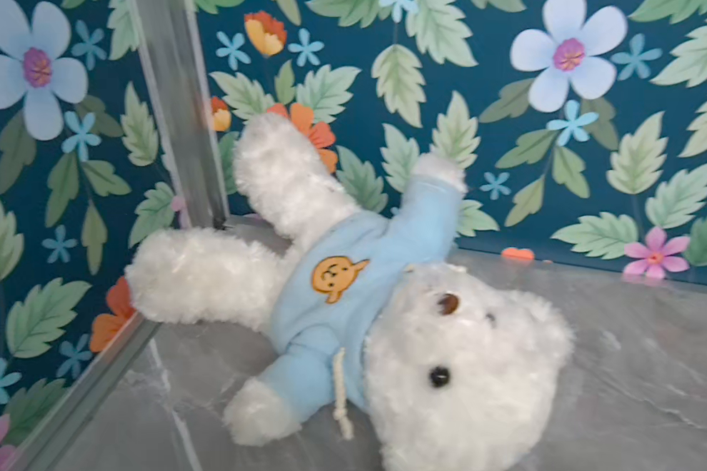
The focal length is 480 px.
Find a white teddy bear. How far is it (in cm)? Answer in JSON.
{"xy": [441, 352], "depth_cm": 26.6}
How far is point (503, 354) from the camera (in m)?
0.27
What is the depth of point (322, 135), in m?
0.47
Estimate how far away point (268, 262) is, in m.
0.35
